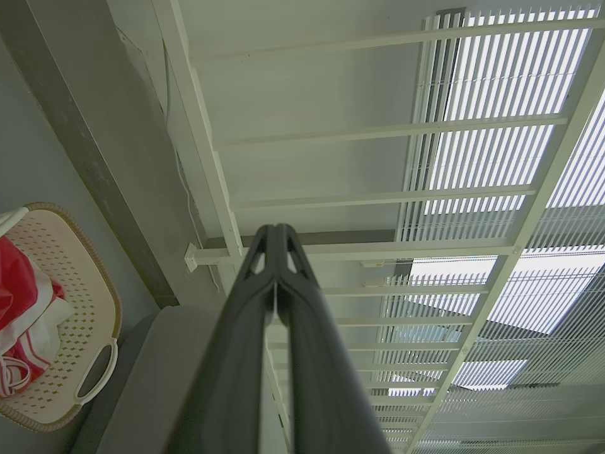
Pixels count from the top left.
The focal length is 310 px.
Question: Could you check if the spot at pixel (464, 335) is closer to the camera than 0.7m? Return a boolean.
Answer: false

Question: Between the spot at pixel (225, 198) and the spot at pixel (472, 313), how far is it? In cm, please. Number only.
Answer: 98.0

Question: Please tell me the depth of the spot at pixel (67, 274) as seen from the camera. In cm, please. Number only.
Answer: 48.1

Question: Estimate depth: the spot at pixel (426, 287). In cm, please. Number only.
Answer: 117.8

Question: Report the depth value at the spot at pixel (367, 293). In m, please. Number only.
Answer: 1.144

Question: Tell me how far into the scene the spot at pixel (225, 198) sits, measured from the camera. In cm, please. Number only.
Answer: 83.4

